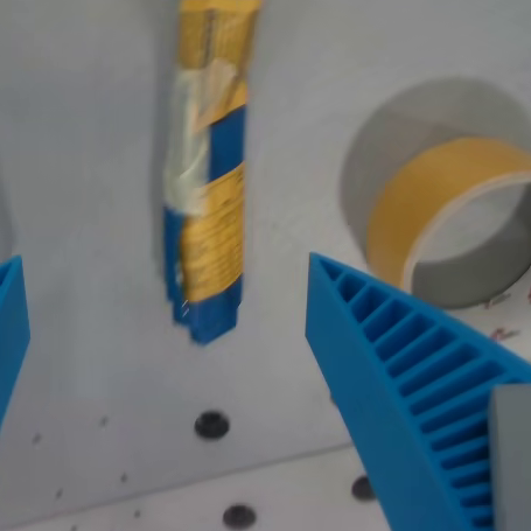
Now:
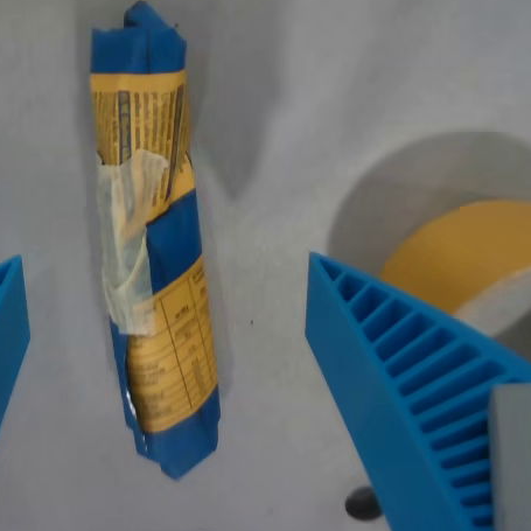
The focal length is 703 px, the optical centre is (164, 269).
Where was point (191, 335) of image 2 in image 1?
[230, 224]
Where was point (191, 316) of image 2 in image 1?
[232, 209]
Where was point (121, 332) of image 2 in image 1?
[178, 212]
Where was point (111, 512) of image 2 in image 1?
[135, 383]
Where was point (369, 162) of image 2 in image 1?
[385, 98]
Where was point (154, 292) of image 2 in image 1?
[208, 181]
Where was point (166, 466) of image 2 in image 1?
[196, 332]
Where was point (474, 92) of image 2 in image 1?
[473, 48]
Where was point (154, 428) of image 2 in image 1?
[193, 297]
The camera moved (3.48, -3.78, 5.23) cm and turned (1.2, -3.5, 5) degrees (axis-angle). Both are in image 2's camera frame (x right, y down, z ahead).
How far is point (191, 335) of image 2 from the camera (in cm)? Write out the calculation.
Match in image 1: (230, 224)
Lens distortion: small
With the camera's turn undone = (230, 224) rotated by (-1.2, 3.5, -5) degrees = (270, 231)
Disparity in y = 231 - 335 = -104 px
Pixels from centre = 231 - 269 = -38 px
Depth = (focal length * move down - pixels from centre * move ahead) / disparity = (703 * (-3.78) - (-38) * 5.23) / (-104) = (-2657.34 - (-198.74)) / (-104) = -2458.6 / (-104) = 23.6 cm
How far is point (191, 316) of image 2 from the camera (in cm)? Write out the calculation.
Match in image 1: (232, 209)
Lens distortion: small
With the camera's turn undone = (232, 209) rotated by (-1.2, 3.5, -5) degrees = (271, 216)
Disparity in y = 216 - 316 = -100 px
Pixels from centre = 216 - 269 = -53 px
Depth = (focal length * move down - pixels from centre * move ahead) / disparity = (703 * (-3.78) - (-53) * 5.23) / (-100) = (-2657.34 - (-277.19)) / (-100) = -2380.15 / (-100) = 23.8 cm
